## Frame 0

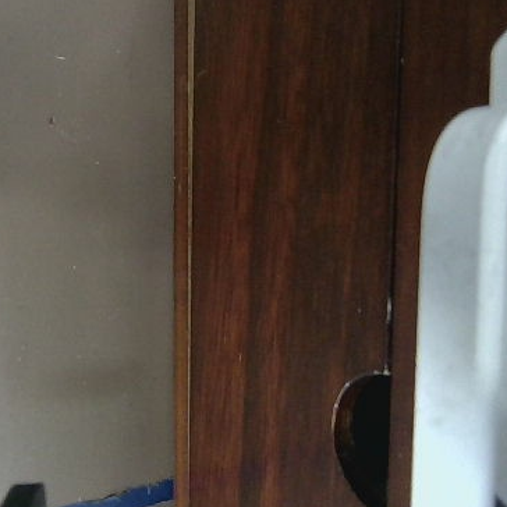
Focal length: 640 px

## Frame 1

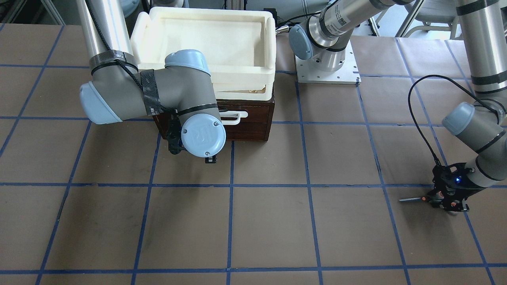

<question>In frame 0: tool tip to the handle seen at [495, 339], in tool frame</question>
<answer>40 mm to the right / 49 mm up / 45 mm back</answer>
